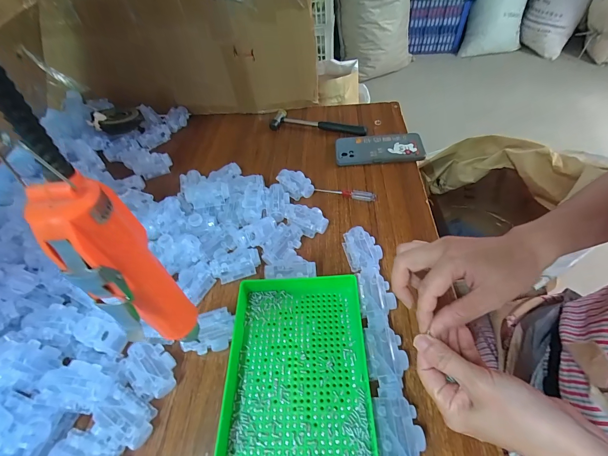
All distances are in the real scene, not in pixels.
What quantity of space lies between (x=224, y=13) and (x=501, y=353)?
0.685 m

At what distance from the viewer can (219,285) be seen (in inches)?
16.18

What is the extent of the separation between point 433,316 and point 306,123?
1.565ft

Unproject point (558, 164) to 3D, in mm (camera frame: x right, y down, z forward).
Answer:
(470, -117, 540)

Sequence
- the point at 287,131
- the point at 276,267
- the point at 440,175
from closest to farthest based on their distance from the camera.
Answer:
1. the point at 276,267
2. the point at 287,131
3. the point at 440,175

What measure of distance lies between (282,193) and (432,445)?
373 mm

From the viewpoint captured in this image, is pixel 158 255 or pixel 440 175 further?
pixel 440 175

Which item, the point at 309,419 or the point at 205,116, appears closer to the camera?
the point at 309,419

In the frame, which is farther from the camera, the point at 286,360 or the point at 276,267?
the point at 276,267

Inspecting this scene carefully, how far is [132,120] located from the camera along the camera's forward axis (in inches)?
23.19

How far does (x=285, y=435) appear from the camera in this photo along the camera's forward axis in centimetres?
28.7

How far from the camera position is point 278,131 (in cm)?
63.0

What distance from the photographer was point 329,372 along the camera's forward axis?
319 mm

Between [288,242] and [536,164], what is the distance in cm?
49.8

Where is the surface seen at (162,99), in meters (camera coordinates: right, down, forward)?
(-0.314, -0.286, 0.649)

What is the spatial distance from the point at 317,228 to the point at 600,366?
1.045 feet

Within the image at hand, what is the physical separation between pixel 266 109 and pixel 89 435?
620 millimetres

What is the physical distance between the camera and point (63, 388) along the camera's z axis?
296 millimetres

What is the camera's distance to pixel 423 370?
267 mm

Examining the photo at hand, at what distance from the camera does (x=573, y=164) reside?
534 mm

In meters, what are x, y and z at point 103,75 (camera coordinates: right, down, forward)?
(-0.416, -0.316, 0.608)

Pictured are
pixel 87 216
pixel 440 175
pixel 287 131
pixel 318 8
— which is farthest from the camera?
pixel 318 8

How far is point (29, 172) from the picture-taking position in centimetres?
52.7
